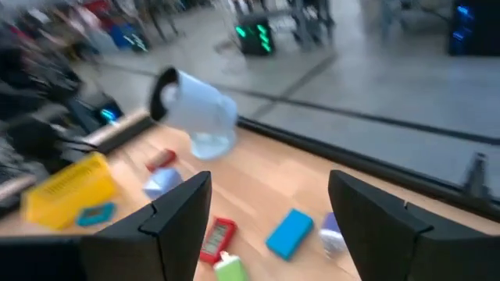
The gap from the gripper tips to the red clock at x=221, y=232 is around 276 millimeters.
